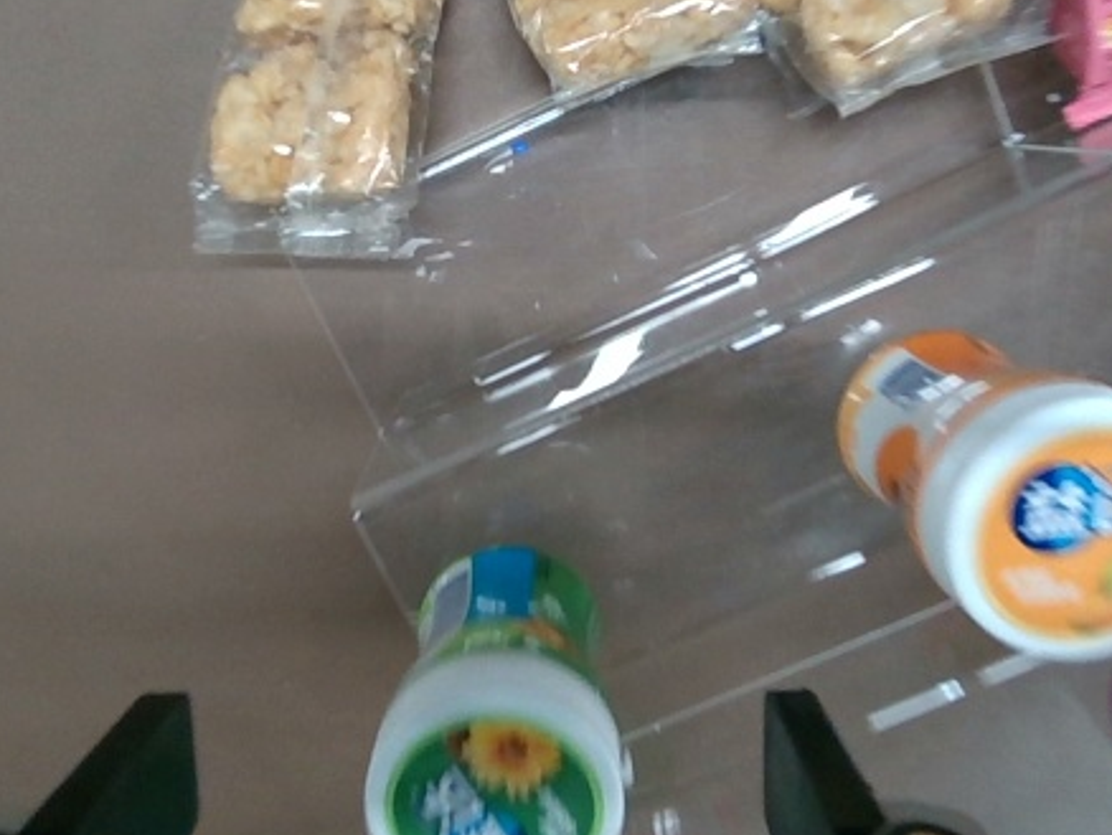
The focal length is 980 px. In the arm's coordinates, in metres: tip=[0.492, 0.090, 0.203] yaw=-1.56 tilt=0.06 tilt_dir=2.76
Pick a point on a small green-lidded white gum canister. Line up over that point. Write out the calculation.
Small green-lidded white gum canister: at (496, 770)
Going straight down, the gripper lands at: (539, 407)
Gap right in the image ≈ -0.002 m
Gap up in the image ≈ -0.037 m
Image right, in the arm's axes = (cos(yaw), sin(yaw)) = (cos(-1.56), sin(-1.56)) = (0.011, -1.000)
Image up, in the arm's axes = (-sin(yaw), cos(yaw)) = (1.000, 0.011)
Move = gap right × image right + gap up × image up = -0.002 × (0.011, -1.000) + (-0.037) × (1.000, 0.011) = (-0.037, 0.002) m
New position = tip + move = (0.492, 0.090) + (-0.037, 0.002) = (0.455, 0.092) m
Length of the move = √((-0.037)² + 0.002²) = 0.037 m
Lined up already (within 0.02 m)? 0.037 ≥ 0.02, so no
